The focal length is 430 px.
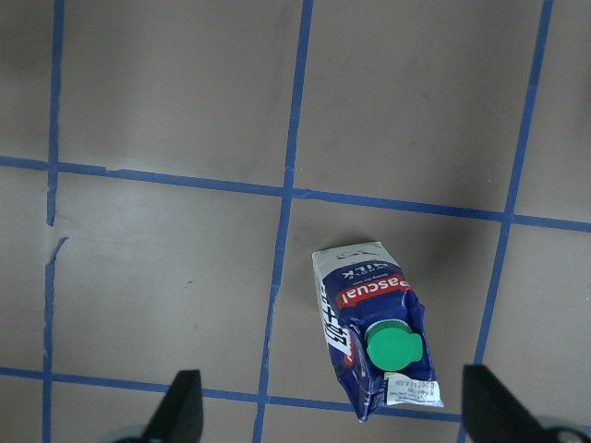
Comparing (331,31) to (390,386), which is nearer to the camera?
(390,386)

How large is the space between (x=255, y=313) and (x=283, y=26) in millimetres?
302

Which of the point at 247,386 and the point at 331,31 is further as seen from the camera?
the point at 247,386

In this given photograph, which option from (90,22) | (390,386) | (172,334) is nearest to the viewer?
(390,386)

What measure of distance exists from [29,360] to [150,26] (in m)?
0.390

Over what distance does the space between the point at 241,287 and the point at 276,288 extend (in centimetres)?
3.8

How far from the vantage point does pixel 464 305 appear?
1.557 feet

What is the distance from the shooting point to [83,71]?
42.8 centimetres

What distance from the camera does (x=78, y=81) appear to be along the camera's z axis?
0.429m

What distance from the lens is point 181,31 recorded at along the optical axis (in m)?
0.422

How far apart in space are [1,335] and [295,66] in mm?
438

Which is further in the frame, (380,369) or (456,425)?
(456,425)

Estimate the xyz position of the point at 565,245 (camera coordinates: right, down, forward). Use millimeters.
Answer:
(288, 30, 464)

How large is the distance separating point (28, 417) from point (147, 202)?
296 mm

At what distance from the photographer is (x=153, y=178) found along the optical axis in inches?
17.59

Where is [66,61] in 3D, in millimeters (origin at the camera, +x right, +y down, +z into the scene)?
(-235, -158, 426)

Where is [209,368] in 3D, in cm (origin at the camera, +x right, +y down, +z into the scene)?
(-10.4, 17.0, 48.4)

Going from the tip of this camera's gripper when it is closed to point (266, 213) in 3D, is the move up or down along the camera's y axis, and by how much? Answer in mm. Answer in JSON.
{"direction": "up", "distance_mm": 65}

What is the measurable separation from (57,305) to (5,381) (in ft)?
0.379

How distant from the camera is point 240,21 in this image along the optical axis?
1.382ft

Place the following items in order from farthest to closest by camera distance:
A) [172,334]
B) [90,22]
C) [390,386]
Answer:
[172,334] > [90,22] > [390,386]

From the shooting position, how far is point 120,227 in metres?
0.455

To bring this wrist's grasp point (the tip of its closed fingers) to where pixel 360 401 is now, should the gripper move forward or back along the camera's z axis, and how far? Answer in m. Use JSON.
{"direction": "forward", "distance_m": 0.123}

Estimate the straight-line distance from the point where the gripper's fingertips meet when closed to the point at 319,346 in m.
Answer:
0.332

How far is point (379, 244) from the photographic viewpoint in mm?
452

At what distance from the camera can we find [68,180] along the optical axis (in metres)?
0.446

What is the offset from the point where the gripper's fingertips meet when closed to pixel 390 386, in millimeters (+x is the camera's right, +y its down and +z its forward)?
(48, 50, 120)
